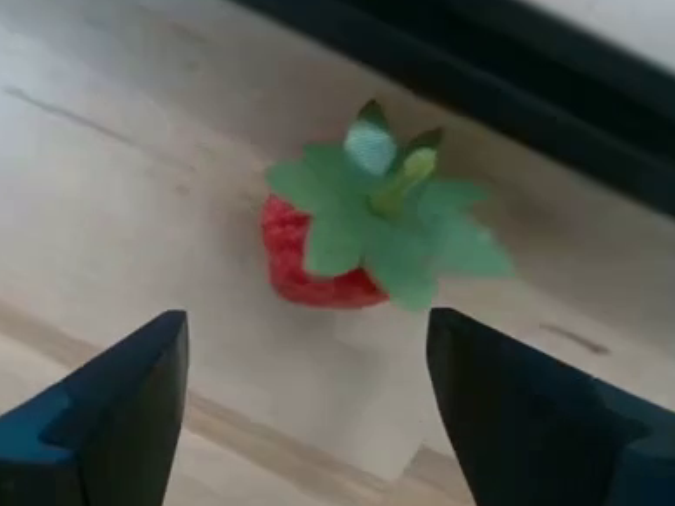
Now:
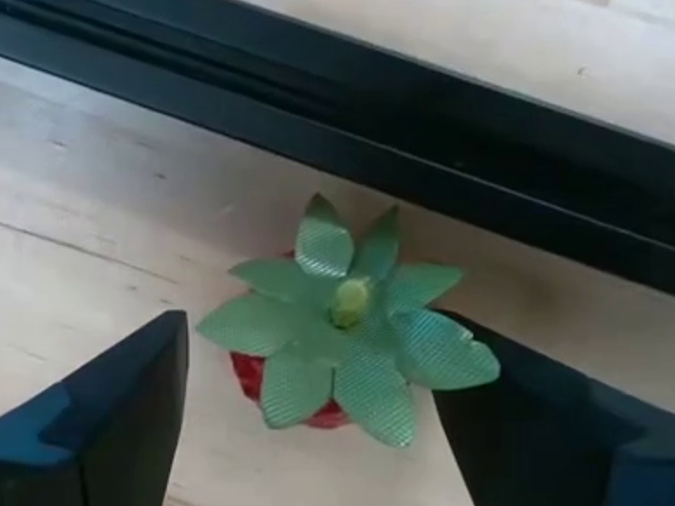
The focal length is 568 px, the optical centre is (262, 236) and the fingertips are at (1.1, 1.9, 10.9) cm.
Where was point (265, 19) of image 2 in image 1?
out of view
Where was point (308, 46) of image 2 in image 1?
out of view
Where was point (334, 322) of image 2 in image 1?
[371, 207]
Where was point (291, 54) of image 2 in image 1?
out of view
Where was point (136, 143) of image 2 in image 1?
[180, 26]
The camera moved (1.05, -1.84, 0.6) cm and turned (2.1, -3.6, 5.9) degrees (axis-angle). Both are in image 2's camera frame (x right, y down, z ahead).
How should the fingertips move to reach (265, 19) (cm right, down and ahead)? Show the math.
Match in image 1: out of view, so can't triangulate
Depth ≈ 9.8 cm
Right of the camera = (x - centre x) * depth / focal length = (265 - 262) * 9.8 / 568 = 0.1 cm
Down from the camera = (y - centre y) * depth / focal length = (19 - 236) * 9.8 / 568 = -3.7 cm
From the fingertips = (right, down, depth) - fingertips = (0.1, -3.7, 9.8) - (1.1, 1.9, 10.9) = (-1.0, -5.6, -1.1) cm
Between the fingers? no
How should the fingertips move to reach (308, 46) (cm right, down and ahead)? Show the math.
Match in image 1: out of view, so can't triangulate
Depth ≈ 9.8 cm
Right of the camera = (x - centre x) * depth / focal length = (308 - 262) * 9.8 / 568 = 0.8 cm
Down from the camera = (y - centre y) * depth / focal length = (46 - 236) * 9.8 / 568 = -3.3 cm
From the fingertips = (right, down, depth) - fingertips = (0.8, -3.3, 9.8) - (1.1, 1.9, 10.9) = (-0.3, -5.2, -1.1) cm
Between the fingers? no
